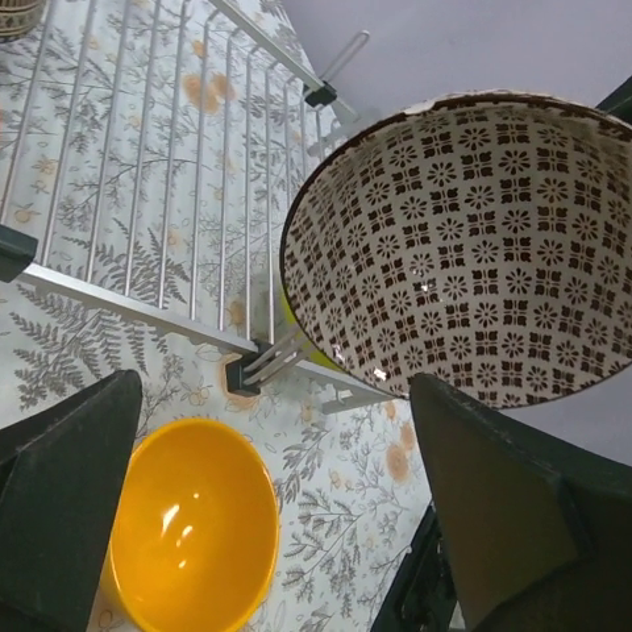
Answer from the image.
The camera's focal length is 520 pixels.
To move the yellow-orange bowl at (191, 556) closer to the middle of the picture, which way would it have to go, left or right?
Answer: Right.
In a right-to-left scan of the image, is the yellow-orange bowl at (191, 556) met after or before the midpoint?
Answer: After.
